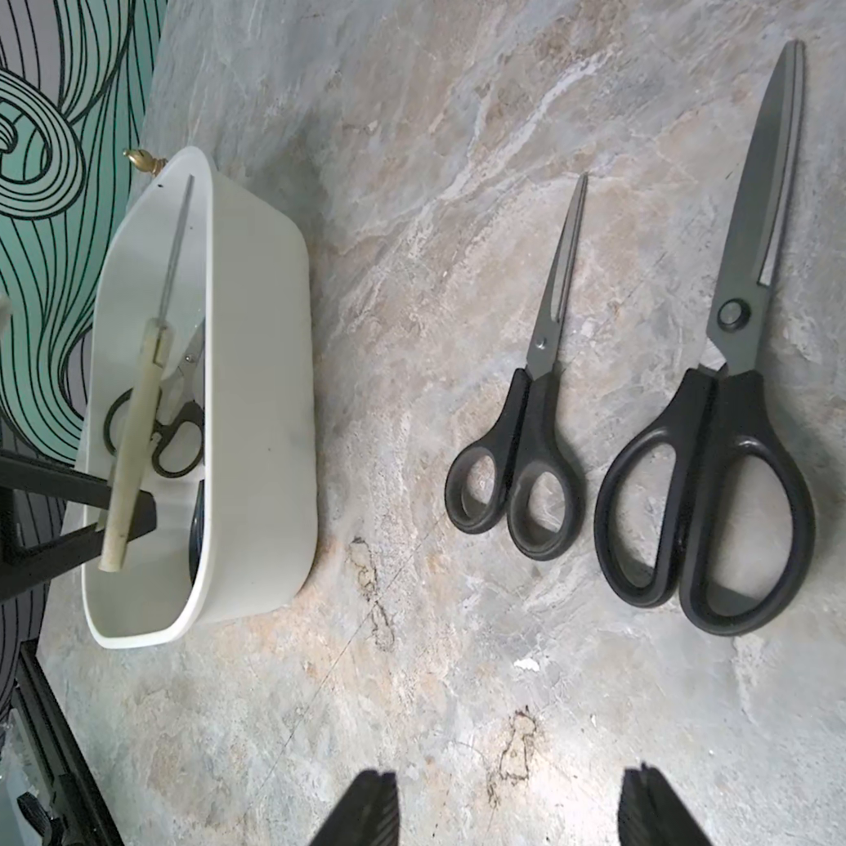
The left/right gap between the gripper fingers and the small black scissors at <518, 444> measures 0.3 inches right.
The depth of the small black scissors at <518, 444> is 8.4 inches.
